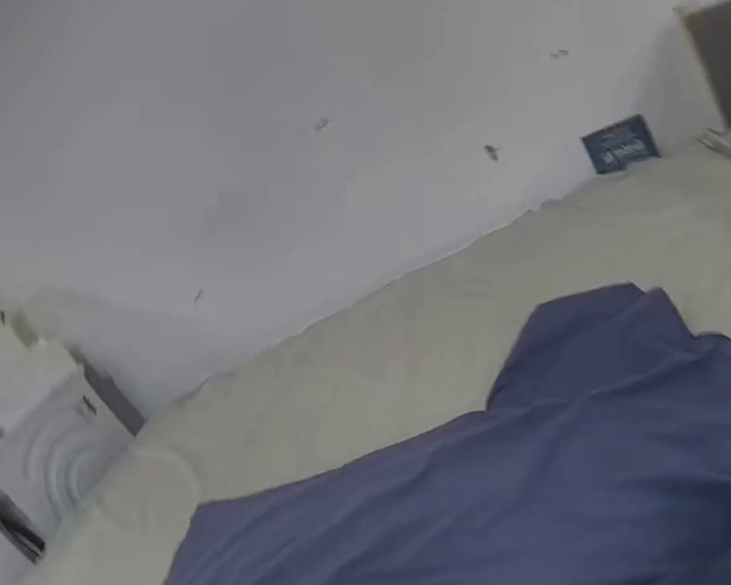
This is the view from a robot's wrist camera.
[request] Need to know if pixel (650, 103) is further from the camera than pixel (289, 67).
[reply] no
[request] Distance of pixel (640, 517) from the lens?
[reply] 220 millimeters
[request] Estimate depth: pixel (177, 410).
[reply] 1301 millimeters
[request] Pixel (210, 570) — depth?
[reply] 426 millimeters
[request] Please tell me the depth of pixel (52, 282) as seen from the camera.
[reply] 1582 millimeters
